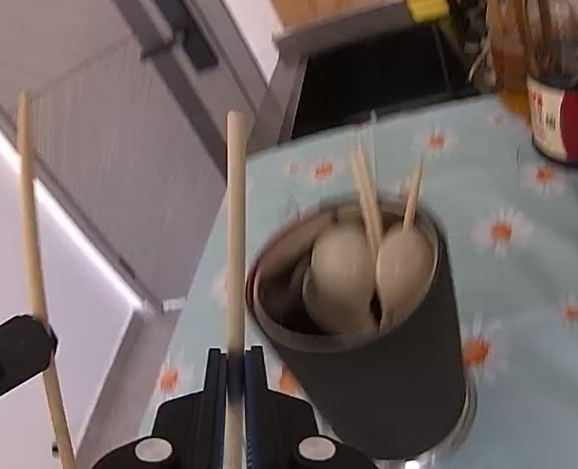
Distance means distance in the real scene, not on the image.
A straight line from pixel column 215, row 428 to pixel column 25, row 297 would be 1575mm long.
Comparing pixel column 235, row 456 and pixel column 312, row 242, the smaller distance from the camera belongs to pixel column 235, row 456.
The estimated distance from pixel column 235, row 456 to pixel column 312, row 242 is 161mm.
